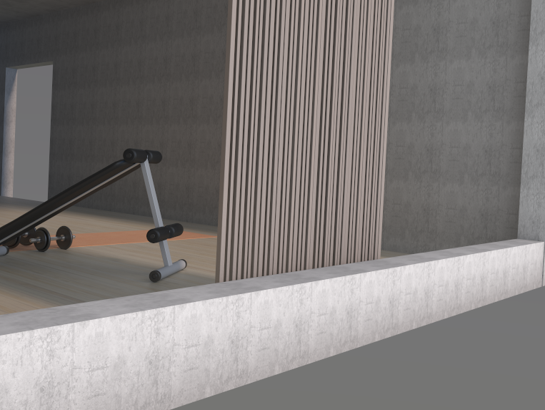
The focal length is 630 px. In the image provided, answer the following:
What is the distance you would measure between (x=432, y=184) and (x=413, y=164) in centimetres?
25

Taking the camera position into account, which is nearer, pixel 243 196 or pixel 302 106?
pixel 243 196

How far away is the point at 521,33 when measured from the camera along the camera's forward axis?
4.75 m

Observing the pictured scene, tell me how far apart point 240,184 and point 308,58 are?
0.63 metres

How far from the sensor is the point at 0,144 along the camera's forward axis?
10.2 metres

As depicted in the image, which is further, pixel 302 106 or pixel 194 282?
pixel 194 282

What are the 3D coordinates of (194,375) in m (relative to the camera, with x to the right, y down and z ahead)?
(-0.24, 0.52, 1.96)

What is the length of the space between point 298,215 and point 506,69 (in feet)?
9.81

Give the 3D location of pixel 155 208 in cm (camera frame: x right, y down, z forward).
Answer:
(-70, 2, 379)

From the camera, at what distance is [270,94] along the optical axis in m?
2.43

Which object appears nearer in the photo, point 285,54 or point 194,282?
point 285,54

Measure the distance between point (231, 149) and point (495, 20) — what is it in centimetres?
341

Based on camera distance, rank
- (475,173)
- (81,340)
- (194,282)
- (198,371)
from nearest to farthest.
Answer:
1. (81,340)
2. (198,371)
3. (194,282)
4. (475,173)

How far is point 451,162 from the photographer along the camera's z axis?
514cm

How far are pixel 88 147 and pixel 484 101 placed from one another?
552cm

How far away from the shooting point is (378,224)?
10.3 feet

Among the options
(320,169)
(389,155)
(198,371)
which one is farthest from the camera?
(389,155)

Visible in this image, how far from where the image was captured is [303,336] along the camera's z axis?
2.37 meters

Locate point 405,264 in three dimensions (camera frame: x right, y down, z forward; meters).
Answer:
(0.62, 0.28, 2.95)

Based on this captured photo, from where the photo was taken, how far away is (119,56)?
8.10 metres

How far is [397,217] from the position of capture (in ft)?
18.0

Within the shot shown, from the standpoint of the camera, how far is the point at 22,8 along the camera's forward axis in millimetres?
8985

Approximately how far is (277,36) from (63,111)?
284 inches
